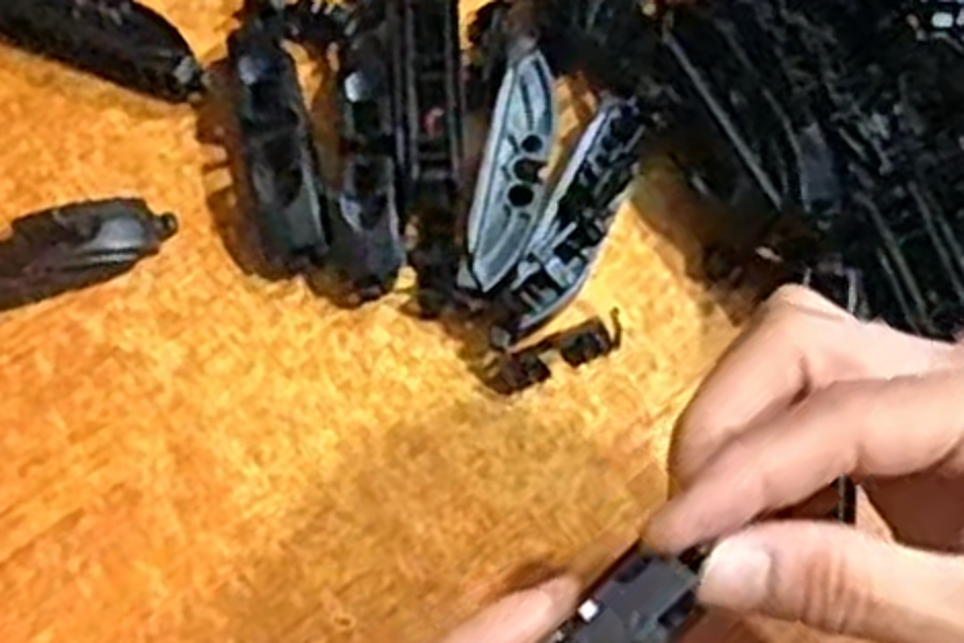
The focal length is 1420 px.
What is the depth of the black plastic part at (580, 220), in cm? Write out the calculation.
Edges: (631, 100), (513, 342)
True size ≈ 7.3 cm
Size in pixels = √((631 - 513)² + (342 - 100)²) = 269 px
Distance = focal length · true size / size in pixels = 1420 · 7.3 / 269 = 38.5 cm
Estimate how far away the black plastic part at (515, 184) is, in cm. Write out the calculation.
Edges: (542, 54), (482, 297)
True size ≈ 6.9 cm
Size in pixels = √((542 - 482)² + (297 - 54)²) = 250 px
Distance = focal length · true size / size in pixels = 1420 · 6.9 / 250 = 39.2 cm
